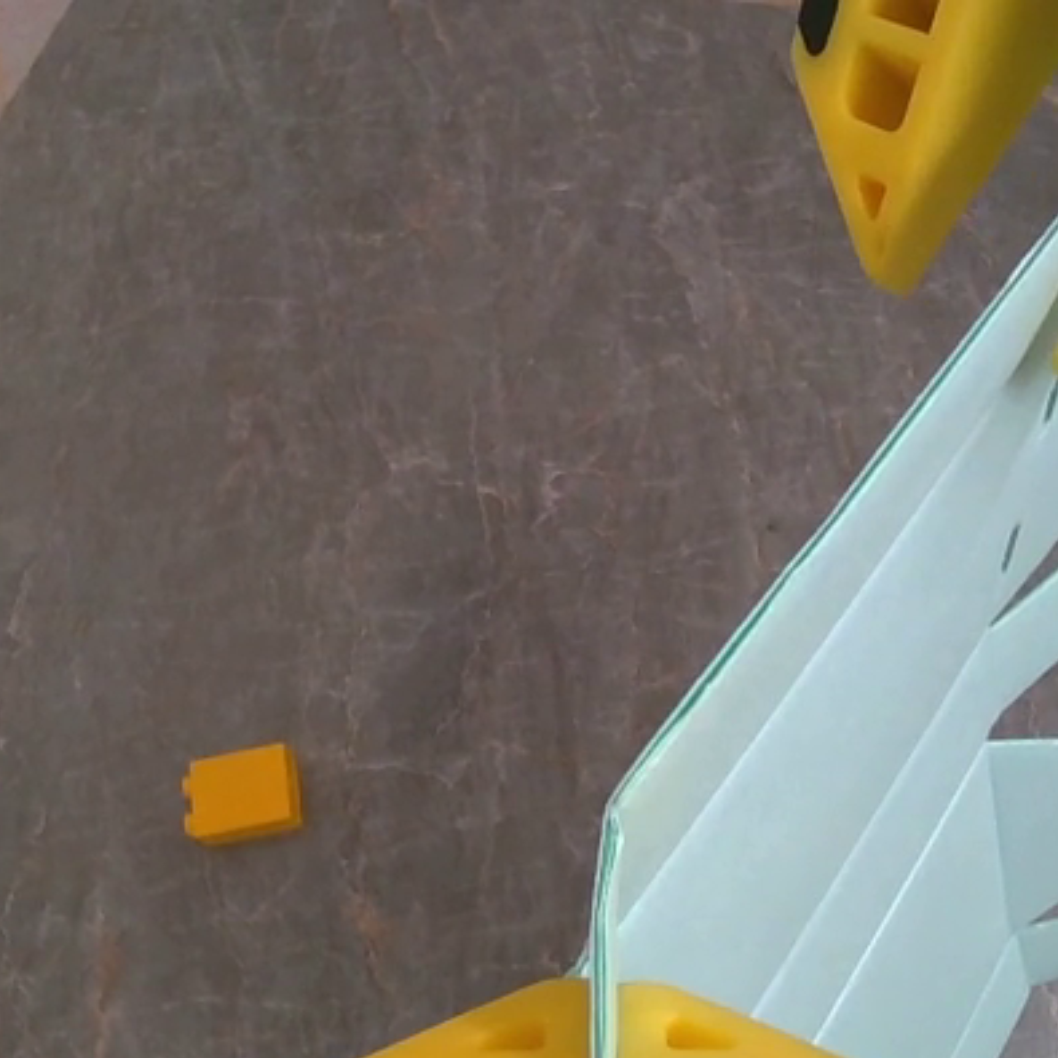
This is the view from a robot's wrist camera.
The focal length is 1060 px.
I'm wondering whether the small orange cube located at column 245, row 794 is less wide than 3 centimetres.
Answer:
No
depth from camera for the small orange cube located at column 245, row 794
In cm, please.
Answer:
41.1
